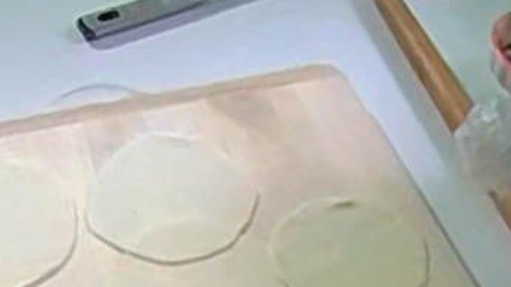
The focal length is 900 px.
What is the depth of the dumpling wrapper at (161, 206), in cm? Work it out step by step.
Endpoints: (86, 198), (258, 198)
Real size ≈ 11.2 cm
Size in pixels = 258 - 86 = 172 px
Distance from the camera = focal length * real size / size in pixels = 900 * 11.2 / 172 = 58.6 cm
